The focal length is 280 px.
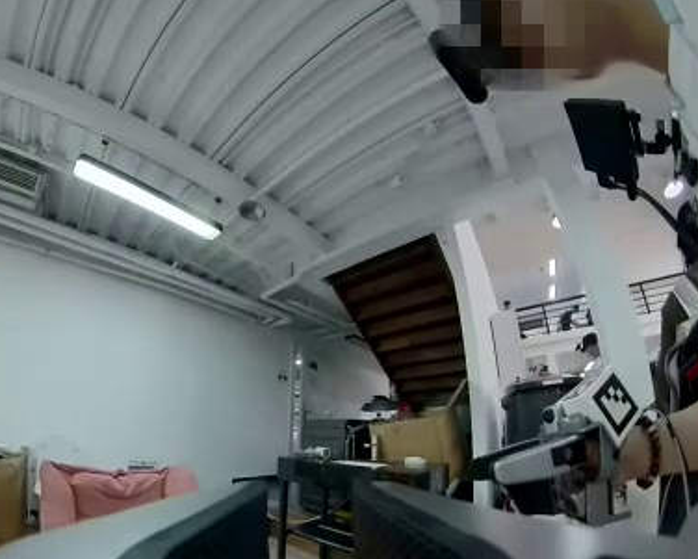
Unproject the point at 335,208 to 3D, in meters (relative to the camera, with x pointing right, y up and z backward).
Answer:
(-0.117, 0.636, -2.556)

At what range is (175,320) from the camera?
2820mm

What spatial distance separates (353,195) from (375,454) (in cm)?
203.5

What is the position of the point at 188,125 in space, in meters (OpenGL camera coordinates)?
(-1.034, 1.104, -1.677)

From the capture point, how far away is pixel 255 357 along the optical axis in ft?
11.673

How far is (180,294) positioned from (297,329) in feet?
6.722

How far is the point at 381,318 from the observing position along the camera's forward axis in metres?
3.417

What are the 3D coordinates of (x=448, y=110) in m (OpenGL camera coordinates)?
(0.649, 1.104, -1.741)

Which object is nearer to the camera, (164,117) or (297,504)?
(164,117)

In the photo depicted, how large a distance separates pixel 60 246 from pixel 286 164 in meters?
2.307

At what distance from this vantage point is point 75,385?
5.547 feet

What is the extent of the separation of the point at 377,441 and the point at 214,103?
247.1 centimetres

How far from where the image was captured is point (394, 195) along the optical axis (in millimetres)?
2444

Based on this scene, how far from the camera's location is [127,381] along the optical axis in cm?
210.5

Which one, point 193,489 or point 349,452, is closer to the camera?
point 193,489

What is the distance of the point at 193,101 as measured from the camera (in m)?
1.549

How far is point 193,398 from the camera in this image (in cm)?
261.5

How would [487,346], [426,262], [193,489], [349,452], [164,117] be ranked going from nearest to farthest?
1. [193,489]
2. [164,117]
3. [349,452]
4. [487,346]
5. [426,262]

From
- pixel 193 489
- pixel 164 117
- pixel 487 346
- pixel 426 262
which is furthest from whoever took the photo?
pixel 426 262

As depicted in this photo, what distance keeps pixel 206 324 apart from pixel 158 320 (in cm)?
61.8

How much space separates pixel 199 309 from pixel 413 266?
253.4 cm

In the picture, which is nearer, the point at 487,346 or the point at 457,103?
the point at 457,103

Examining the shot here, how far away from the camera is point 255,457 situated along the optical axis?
2.910m
